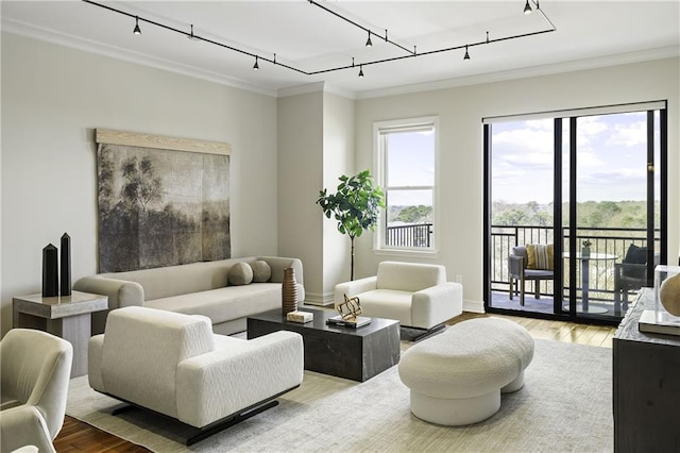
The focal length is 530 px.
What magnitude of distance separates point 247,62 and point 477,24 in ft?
8.21

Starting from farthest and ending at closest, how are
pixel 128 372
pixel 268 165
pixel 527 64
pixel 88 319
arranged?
pixel 268 165
pixel 527 64
pixel 88 319
pixel 128 372

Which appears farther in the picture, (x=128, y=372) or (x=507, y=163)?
(x=507, y=163)

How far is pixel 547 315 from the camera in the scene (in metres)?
6.00

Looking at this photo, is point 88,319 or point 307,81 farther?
point 307,81

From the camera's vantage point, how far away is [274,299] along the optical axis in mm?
5688

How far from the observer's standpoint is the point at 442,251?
6676 millimetres

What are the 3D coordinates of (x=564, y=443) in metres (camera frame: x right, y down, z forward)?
(1.22, 1.18, 2.86)

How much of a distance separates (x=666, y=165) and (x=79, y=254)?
5.81m

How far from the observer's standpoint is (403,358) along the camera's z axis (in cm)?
326

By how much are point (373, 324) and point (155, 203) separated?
111 inches

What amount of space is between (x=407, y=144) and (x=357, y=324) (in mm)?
3585

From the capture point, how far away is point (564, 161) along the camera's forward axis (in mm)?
5879

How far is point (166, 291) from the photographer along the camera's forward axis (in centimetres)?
536

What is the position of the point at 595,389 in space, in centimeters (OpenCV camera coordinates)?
(180, 115, 370)

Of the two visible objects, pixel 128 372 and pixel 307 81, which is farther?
pixel 307 81

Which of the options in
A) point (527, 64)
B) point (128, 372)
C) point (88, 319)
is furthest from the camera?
point (527, 64)

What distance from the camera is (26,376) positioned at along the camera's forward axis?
6.81ft

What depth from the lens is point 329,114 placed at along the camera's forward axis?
687 cm

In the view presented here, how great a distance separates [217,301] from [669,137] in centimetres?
475

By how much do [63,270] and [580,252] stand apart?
5.16m

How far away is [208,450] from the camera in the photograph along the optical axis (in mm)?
2791

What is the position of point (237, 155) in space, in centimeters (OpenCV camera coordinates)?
(-129, -89, 662)
